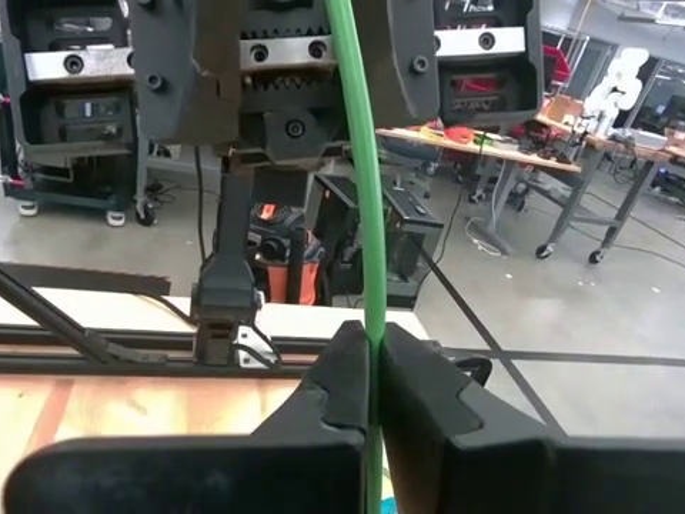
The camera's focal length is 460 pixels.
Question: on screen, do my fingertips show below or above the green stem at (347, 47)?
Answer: Below.

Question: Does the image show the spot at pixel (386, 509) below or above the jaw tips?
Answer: Below.

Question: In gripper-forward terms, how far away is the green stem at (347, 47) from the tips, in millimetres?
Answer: 7 mm.

